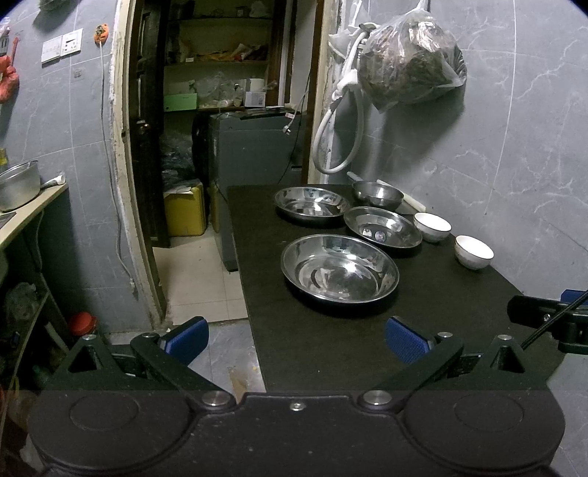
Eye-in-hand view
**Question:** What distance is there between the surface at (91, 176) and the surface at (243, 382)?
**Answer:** 84.3 cm

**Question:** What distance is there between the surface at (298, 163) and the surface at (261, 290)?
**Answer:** 107.1 cm

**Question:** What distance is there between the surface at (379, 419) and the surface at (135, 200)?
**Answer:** 106.7 cm

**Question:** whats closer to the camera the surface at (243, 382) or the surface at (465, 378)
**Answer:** the surface at (465, 378)

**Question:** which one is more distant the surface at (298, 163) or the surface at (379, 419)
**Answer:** the surface at (298, 163)

